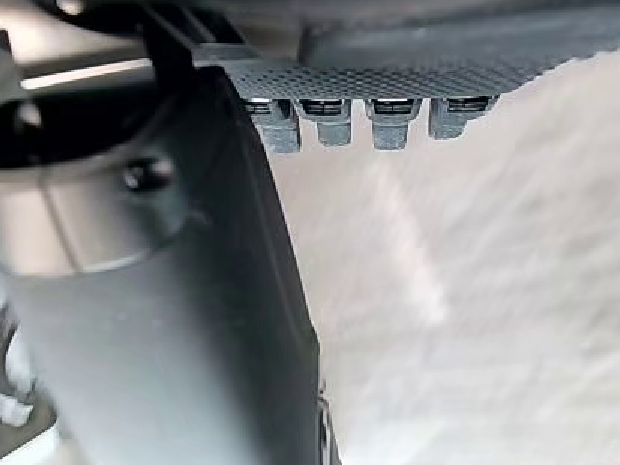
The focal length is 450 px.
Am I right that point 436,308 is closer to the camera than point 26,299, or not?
No
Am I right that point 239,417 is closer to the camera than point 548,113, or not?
Yes
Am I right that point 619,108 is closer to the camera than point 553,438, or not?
Yes
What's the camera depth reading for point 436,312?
Approximately 0.792 meters
